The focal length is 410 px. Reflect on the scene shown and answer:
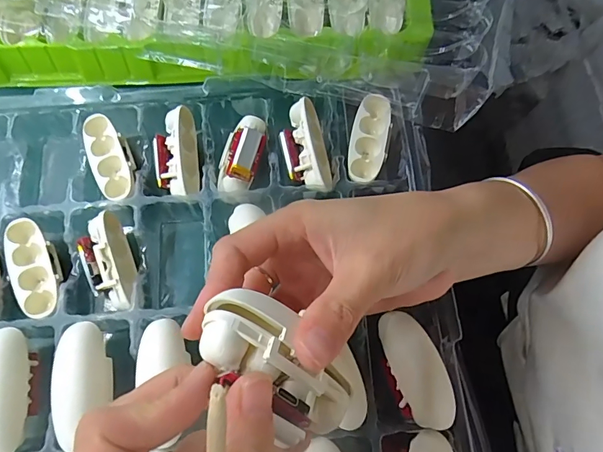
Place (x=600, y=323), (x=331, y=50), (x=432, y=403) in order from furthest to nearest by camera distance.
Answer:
(x=331, y=50) > (x=600, y=323) > (x=432, y=403)

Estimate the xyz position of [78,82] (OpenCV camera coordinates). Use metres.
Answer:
(-0.173, -0.111, 0.314)

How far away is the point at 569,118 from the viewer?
79.5 centimetres

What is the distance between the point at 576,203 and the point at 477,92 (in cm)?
10.1

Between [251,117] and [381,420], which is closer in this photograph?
[381,420]

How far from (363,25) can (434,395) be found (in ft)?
0.803

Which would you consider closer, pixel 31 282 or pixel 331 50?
pixel 31 282

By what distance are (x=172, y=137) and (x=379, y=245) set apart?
6.70 inches

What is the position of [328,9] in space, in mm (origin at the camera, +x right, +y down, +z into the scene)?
(19, -158, 306)

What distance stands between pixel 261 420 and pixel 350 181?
0.173m

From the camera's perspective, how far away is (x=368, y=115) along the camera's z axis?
11.21 inches

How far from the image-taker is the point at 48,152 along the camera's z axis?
0.987ft

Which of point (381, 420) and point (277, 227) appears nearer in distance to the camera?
point (277, 227)

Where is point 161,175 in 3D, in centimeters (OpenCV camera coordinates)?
(-9.4, -3.3, 27.3)

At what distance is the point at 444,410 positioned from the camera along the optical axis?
0.214 m

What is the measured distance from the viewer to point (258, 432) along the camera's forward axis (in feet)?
0.398

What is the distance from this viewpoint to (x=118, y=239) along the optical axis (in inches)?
10.27

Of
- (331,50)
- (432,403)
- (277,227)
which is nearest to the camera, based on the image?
(277,227)

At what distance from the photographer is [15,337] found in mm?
229

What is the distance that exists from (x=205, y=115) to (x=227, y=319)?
0.179 m

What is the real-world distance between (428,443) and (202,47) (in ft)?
0.931

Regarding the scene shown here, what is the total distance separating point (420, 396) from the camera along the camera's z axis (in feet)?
0.715

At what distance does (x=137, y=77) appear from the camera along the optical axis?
0.311 metres
